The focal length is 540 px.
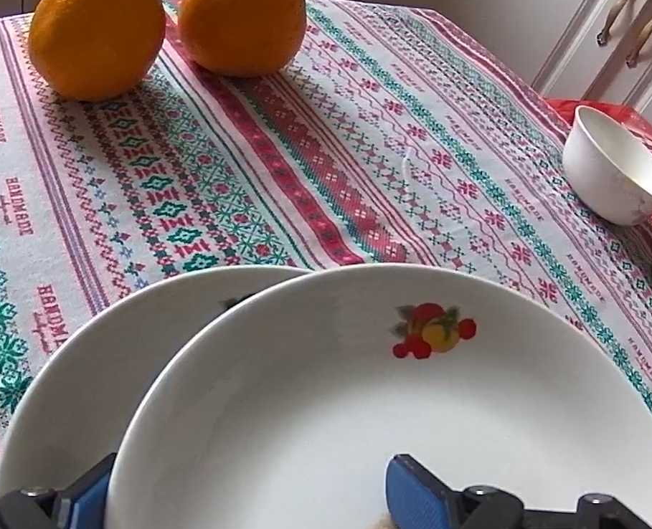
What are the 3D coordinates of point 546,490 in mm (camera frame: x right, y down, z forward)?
(78, 74, 160)

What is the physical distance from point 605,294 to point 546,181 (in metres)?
0.109

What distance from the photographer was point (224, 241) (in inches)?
9.57

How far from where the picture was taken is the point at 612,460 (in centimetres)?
15.6

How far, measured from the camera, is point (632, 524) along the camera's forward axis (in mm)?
79

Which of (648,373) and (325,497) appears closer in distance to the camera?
(325,497)

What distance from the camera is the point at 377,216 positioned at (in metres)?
0.290

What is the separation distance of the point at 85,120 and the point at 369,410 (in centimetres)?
21.7

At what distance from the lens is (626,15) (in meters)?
0.728

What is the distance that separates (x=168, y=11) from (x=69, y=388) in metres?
0.340

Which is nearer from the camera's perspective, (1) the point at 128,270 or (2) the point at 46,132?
(1) the point at 128,270

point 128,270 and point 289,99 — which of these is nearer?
point 128,270

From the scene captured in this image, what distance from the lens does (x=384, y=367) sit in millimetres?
175

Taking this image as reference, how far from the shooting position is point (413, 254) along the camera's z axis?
0.280 metres

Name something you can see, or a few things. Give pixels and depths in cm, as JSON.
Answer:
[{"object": "patterned tablecloth", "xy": [196, 170], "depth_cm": 26.6}, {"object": "white plate", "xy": [341, 399], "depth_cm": 16.6}]

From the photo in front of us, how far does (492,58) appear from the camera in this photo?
0.529 m

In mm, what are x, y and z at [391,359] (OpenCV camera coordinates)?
(22, 31, 176)

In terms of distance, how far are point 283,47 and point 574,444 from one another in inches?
10.76
